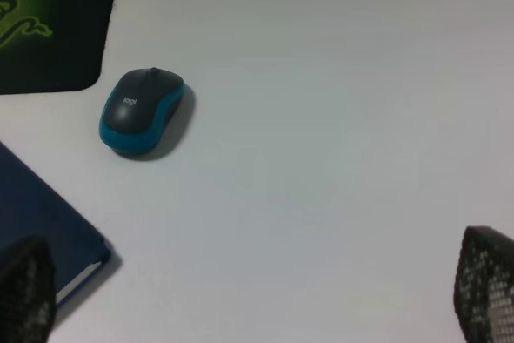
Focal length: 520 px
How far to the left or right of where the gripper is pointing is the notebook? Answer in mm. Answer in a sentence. I need to move sideways to line up with the notebook, and the move is 182 millimeters to the left.
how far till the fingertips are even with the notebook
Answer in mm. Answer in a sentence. Ignoring sideways offset, the notebook is ahead of the fingertips along the gripper's axis by 272 millimeters.
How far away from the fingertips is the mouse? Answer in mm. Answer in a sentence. Measured at the fingertips, my distance to the mouse is 326 millimeters.
